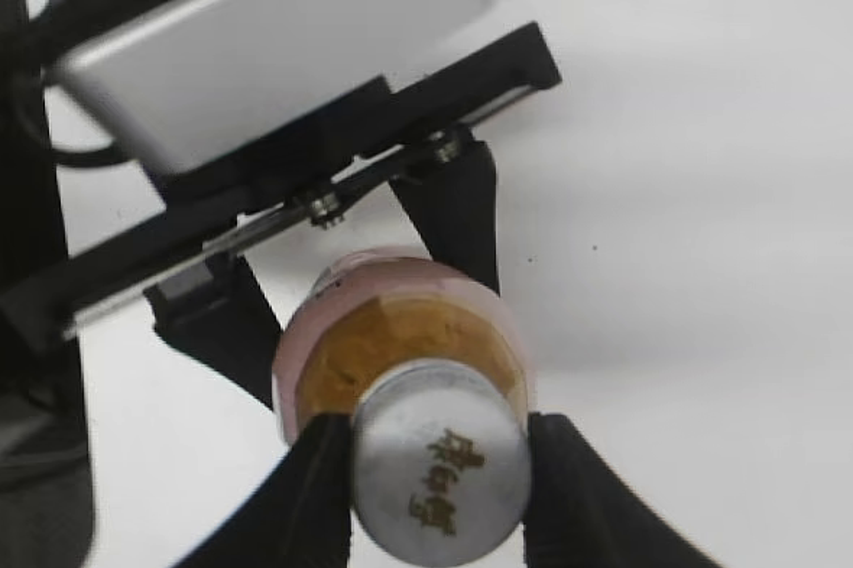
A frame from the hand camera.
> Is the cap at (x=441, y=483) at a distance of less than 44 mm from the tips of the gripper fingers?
Yes
